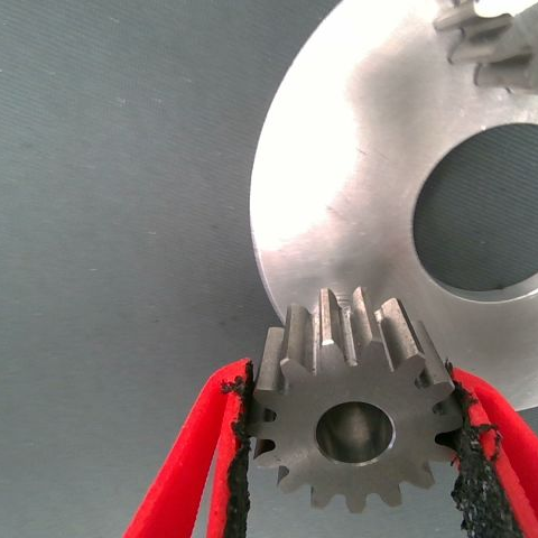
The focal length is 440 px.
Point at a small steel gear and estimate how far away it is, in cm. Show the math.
Location: (360, 380)
Opposite edges: (258, 378), (460, 427)
Size in pixels = sqrt((460 - 258)^2 + (427 - 378)^2) = 208 px
True size: about 4.0 cm
Distance = focal length * true size / size in pixels = 440 * 4.0 / 208 = 8.5 cm
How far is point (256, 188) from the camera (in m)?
0.119
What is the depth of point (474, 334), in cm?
13.7
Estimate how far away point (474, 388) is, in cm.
8.3
